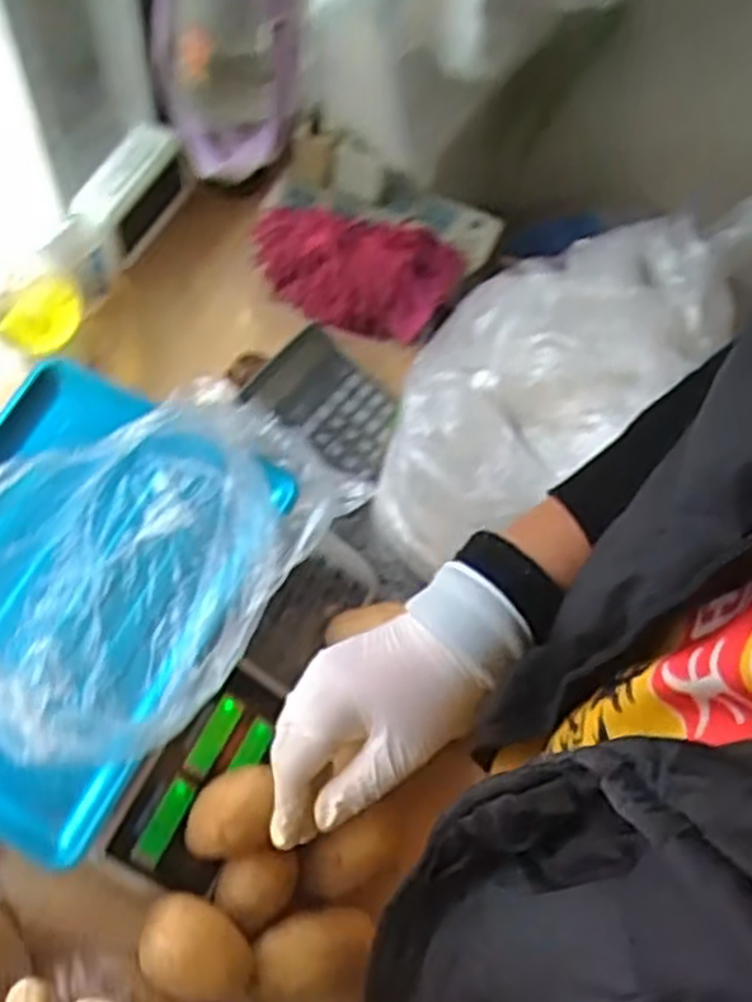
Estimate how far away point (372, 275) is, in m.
0.826
